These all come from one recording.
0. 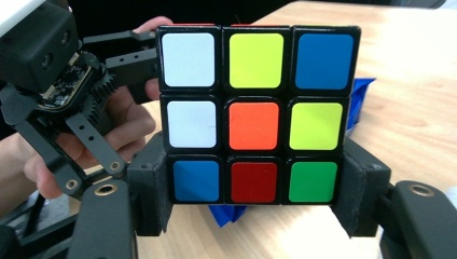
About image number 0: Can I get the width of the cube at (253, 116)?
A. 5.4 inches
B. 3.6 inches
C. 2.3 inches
C.
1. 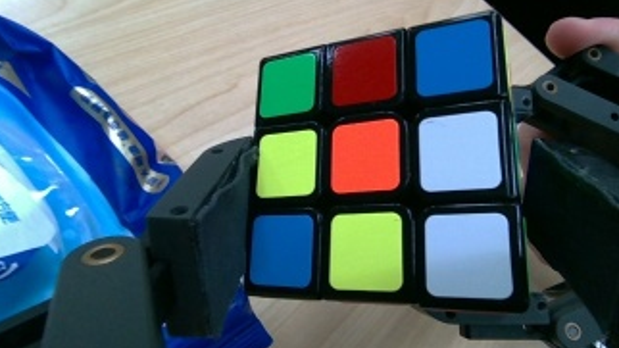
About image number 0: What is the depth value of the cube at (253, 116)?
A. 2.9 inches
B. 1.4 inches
A.
